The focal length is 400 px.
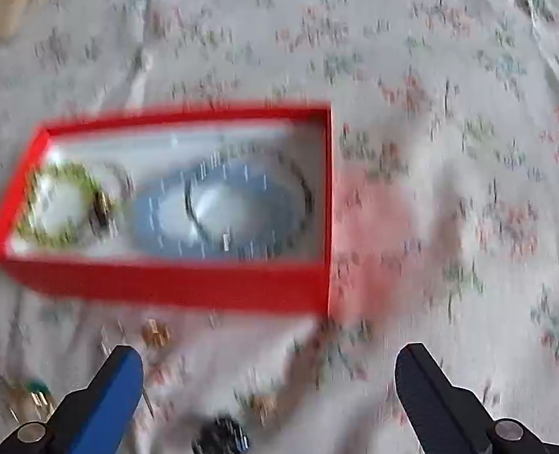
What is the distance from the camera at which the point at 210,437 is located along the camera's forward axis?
163 millimetres

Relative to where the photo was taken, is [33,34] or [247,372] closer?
[247,372]

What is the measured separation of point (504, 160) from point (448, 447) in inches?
8.21

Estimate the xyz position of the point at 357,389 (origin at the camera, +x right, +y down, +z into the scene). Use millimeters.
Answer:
(36, 73, 171)

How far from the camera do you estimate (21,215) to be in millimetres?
196

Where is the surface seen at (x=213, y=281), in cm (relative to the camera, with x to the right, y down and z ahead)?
(-2.8, 2.3, 16.8)

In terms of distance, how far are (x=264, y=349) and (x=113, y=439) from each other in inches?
4.48

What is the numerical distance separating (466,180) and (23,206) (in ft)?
0.85

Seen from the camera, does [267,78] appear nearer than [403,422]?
No

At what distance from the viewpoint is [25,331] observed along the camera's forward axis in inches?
8.10

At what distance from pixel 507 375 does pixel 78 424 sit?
0.600 ft

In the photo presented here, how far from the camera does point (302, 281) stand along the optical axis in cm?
16.2

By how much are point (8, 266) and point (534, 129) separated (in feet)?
1.11

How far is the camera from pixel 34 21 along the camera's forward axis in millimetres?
355

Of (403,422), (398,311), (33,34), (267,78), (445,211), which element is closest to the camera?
(403,422)

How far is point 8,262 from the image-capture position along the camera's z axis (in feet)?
0.57

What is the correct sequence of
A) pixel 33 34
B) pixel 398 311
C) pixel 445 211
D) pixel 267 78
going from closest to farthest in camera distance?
1. pixel 398 311
2. pixel 445 211
3. pixel 267 78
4. pixel 33 34

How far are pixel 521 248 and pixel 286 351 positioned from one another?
0.14m

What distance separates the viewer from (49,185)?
0.21 metres

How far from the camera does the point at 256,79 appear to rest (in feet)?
0.93

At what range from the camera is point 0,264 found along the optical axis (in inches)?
7.07

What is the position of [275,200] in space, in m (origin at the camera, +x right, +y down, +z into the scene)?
(-0.002, -0.013, 0.190)

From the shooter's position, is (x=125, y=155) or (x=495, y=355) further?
(x=125, y=155)
